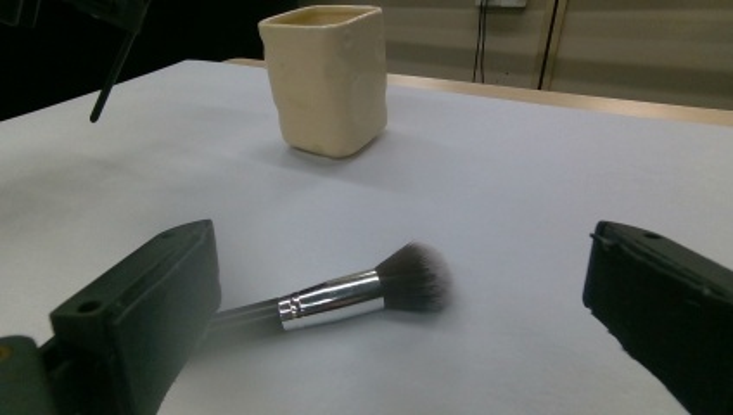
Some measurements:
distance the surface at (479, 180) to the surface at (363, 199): 0.089 m
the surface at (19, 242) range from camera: 0.266 m
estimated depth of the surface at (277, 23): 0.309 m
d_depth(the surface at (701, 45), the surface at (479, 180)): 0.844 m
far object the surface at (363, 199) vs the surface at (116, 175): the surface at (116, 175)
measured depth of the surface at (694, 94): 1.197 m
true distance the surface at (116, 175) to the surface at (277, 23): 0.197 m
